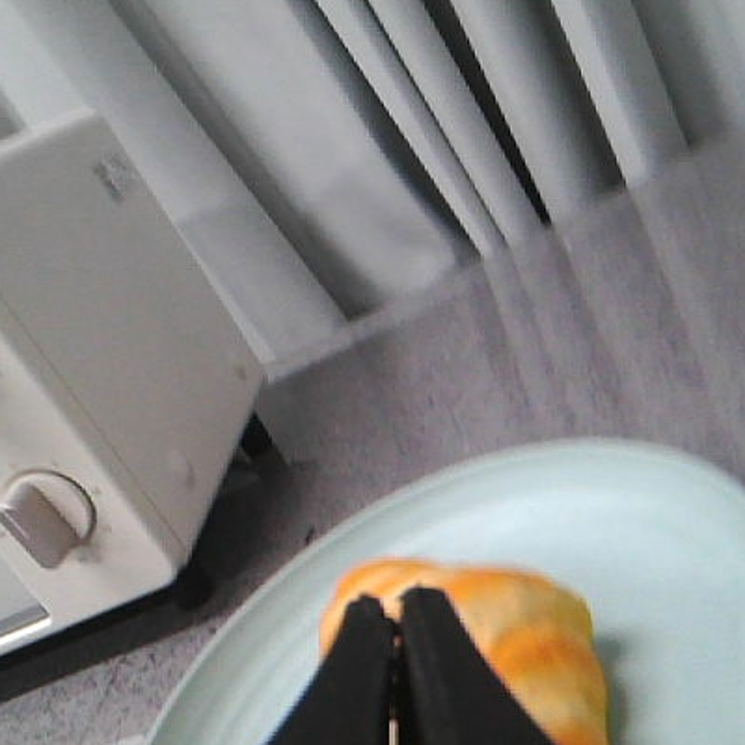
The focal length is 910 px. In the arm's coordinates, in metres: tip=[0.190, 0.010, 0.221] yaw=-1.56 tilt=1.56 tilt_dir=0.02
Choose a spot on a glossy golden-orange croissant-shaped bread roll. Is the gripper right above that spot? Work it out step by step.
Glossy golden-orange croissant-shaped bread roll: pixel (529, 624)
Spot straight below the gripper: below the image
Gap right in the image: about -0.002 m
Gap up in the image: about 0.096 m
Image right, in the arm's axes = (cos(yaw), sin(yaw)) = (cos(-1.56), sin(-1.56)) = (0.011, -1.000)
Image up, in the arm's axes = (-sin(yaw), cos(yaw)) = (1.000, 0.011)
Move = gap right * image right + gap up * image up = -0.002 * (0.011, -1.000) + 0.096 * (1.000, 0.011) = (0.096, 0.003) m
Goal = tip + move = (0.190, 0.010) + (0.096, 0.003) = (0.286, 0.013) m
Distance to move = sqrt(0.096^2 + 0.003^2) = 0.096 m
Lined up (within 0.02 m)? 0.096 >= 0.02, so no
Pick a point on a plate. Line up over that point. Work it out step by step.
Plate: pixel (678, 563)
Spot straight below the gripper: below the image
Gap right in the image: about 0.037 m
Gap up in the image: about 0.131 m
Image right, in the arm's axes = (cos(yaw), sin(yaw)) = (cos(-1.56), sin(-1.56)) = (0.011, -1.000)
Image up, in the arm's axes = (-sin(yaw), cos(yaw)) = (1.000, 0.011)
Move = gap right * image right + gap up * image up = 0.037 * (0.011, -1.000) + 0.131 * (1.000, 0.011) = (0.131, -0.036) m
Goal = tip + move = (0.190, 0.010) + (0.131, -0.036) = (0.321, -0.026) m
Distance to move = sqrt(0.131^2 + (-0.036)^2) = 0.136 m
Already lined up (within 0.02 m)? 0.136 >= 0.02, so no
